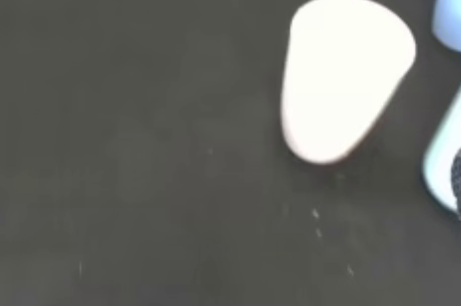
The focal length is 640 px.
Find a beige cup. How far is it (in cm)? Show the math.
Location: (344, 76)
Opposite edges: (288, 143), (376, 2)
Span in the image = sqrt((376 - 288)^2 + (143 - 2)^2) = 166 px
True span ≈ 11.2 cm
Depth = focal length * true span / span in the image = 640 * 11.2 / 166 = 43.2 cm
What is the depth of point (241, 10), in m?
0.567
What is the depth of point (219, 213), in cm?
44.6
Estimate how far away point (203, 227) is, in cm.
43.9
